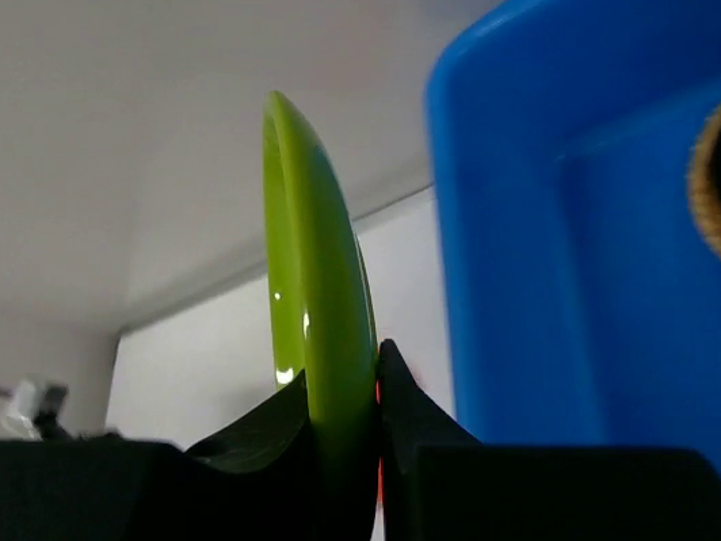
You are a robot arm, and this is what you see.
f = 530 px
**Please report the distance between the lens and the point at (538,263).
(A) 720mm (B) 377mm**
B

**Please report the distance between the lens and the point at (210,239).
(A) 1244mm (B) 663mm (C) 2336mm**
B

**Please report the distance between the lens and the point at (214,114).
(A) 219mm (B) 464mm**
B

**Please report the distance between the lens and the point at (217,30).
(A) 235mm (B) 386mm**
B

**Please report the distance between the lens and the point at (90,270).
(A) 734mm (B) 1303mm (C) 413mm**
A

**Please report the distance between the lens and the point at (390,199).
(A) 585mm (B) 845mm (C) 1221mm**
A

